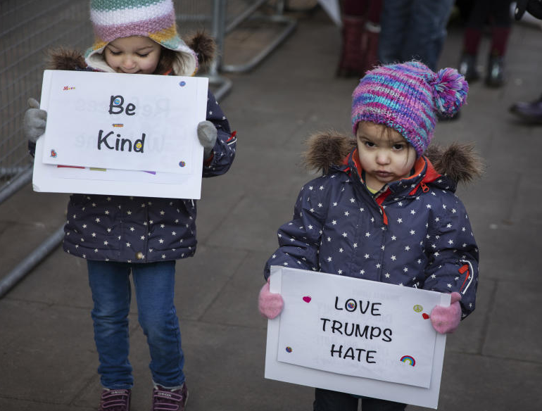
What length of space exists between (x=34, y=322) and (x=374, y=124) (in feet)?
6.36

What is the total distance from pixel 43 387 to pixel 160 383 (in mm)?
521

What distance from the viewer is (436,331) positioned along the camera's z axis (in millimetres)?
2336

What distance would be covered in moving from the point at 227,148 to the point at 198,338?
3.74ft

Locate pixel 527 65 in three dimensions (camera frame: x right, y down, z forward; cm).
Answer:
(229, -124, 764)

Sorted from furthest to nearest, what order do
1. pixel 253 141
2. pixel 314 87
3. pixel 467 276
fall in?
pixel 314 87 → pixel 253 141 → pixel 467 276

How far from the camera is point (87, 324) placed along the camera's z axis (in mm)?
3664

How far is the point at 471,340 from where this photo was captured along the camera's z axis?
3.63m

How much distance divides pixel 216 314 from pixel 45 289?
0.81 meters

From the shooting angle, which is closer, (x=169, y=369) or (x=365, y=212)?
(x=365, y=212)

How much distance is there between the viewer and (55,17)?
4467 mm

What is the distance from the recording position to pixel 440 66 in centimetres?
738

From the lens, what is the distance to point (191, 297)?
3916 mm

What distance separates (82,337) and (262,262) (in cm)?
105

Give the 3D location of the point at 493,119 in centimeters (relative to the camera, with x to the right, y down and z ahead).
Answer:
(166, -64, 640)

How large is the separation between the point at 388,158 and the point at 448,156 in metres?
0.24

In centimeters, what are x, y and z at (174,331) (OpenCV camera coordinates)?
(-32, 42, 290)

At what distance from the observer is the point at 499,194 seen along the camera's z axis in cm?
514

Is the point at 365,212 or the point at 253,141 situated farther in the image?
the point at 253,141

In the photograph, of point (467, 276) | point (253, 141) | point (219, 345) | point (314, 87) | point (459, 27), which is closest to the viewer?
point (467, 276)

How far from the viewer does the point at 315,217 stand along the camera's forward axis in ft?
8.29

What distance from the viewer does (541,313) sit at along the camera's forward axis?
3860 millimetres
